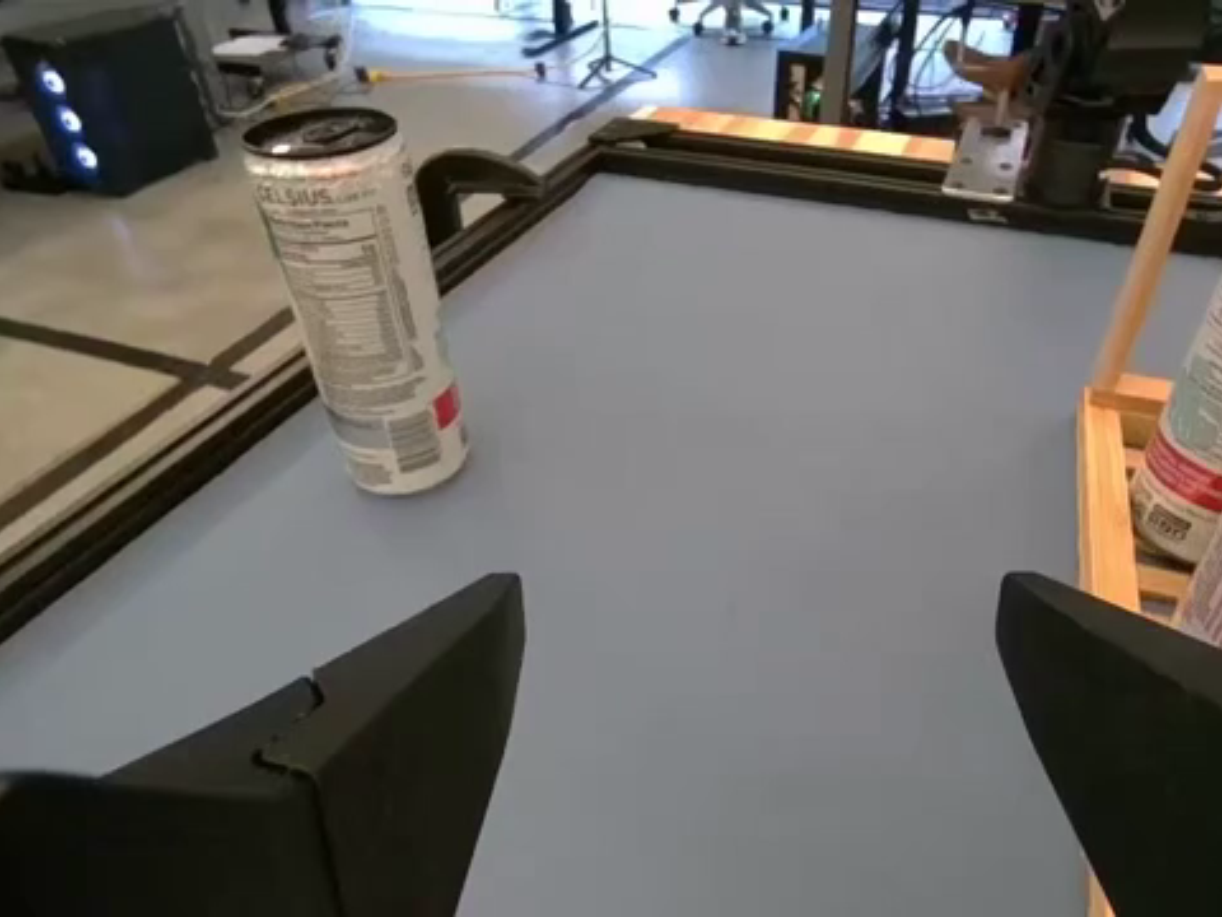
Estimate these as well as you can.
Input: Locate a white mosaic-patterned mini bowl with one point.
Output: No white mosaic-patterned mini bowl in view, so I can't say.
